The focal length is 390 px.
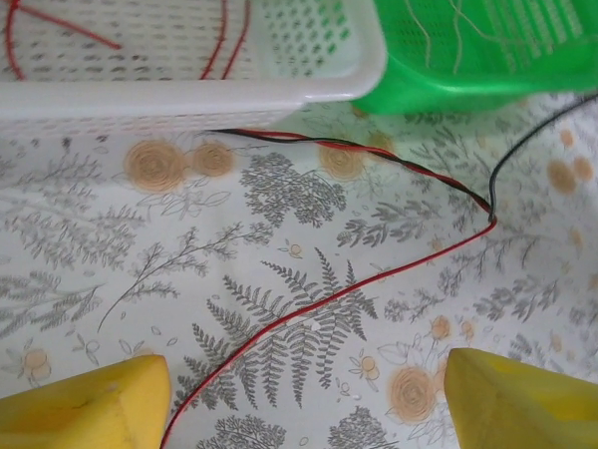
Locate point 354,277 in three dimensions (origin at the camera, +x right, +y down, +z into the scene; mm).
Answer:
(43, 41, 300)

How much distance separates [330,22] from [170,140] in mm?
137

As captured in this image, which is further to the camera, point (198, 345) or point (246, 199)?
point (246, 199)

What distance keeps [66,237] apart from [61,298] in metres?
0.038

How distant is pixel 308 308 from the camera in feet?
0.922

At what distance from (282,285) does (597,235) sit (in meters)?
0.354

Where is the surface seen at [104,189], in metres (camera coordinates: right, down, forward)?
(-0.130, -0.023, 0.258)

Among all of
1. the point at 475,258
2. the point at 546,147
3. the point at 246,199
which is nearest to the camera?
the point at 246,199

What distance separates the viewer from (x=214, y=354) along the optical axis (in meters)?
0.252

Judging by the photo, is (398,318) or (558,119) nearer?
(398,318)

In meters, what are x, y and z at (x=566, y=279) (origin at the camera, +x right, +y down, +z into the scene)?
(0.261, 0.054, 0.374)

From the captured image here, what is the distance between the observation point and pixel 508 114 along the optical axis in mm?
412

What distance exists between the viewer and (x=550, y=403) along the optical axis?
7.1 cm

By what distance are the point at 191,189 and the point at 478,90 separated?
20.9cm

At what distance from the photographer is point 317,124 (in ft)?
1.076

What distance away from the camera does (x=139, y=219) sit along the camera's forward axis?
0.853 feet

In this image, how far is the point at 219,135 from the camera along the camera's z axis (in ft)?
0.971

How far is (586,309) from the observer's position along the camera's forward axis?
37.1 centimetres

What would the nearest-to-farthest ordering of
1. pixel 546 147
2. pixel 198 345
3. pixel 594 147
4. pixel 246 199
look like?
pixel 198 345
pixel 246 199
pixel 546 147
pixel 594 147

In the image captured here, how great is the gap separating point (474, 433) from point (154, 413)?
6.9cm

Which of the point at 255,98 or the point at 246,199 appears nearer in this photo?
the point at 255,98

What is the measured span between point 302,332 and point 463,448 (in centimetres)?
19.5

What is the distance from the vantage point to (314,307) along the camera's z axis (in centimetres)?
28.3
